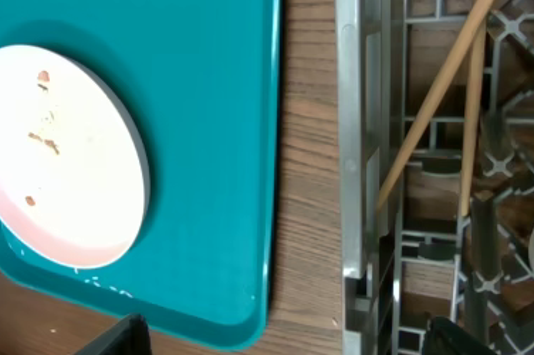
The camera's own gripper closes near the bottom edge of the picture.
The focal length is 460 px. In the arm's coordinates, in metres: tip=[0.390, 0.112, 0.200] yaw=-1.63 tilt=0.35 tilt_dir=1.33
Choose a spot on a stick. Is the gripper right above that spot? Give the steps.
Stick: pixel (482, 4)
Going straight down, the gripper lands at: (381, 153)
Offset right in the picture ≈ 0.033 m
Offset up in the picture ≈ 0.063 m
Picture right, in the arm's axes = (cos(yaw), sin(yaw)) = (cos(-1.63), sin(-1.63)) = (-0.059, -0.998)
Picture up, in the arm's axes = (-sin(yaw), cos(yaw)) = (0.998, -0.059)
Move = offset right · picture right + offset up · picture up = 0.033 · (-0.059, -0.998) + 0.063 · (0.998, -0.059) = (0.061, -0.037) m
Target = tip + move = (0.390, 0.112) + (0.061, -0.037) = (0.451, 0.075) m
Distance to move = √(0.061² + (-0.037)²) = 0.071 m
Lined up (within 0.02 m)? 0.071 ≥ 0.02, so no
